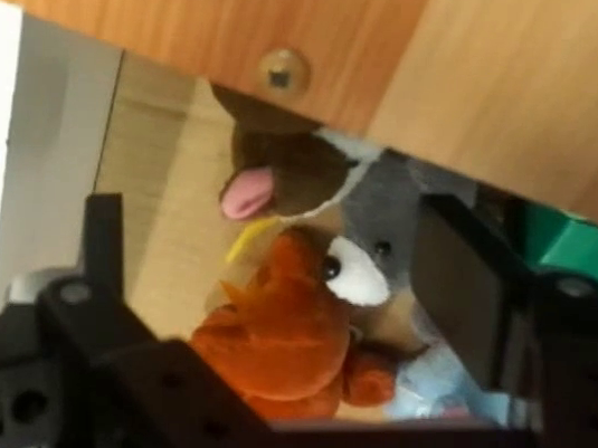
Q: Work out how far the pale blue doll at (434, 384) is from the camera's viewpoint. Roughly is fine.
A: 280 mm
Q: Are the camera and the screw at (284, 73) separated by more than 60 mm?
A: yes
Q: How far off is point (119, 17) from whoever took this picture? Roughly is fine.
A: 124 mm
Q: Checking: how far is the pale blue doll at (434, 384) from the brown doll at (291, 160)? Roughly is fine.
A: 100 mm
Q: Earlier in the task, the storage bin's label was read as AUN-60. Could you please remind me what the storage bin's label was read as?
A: It was AUN-60.
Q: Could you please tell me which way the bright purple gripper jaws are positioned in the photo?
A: The gripper jaws are actually black rather than purple, and they reach in from the lower left and lower right.
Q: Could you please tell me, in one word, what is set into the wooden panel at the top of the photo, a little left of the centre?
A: Screw
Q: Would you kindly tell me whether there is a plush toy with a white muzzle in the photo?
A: Yes, there is a plush toy with a white muzzle near the middle of the photo.
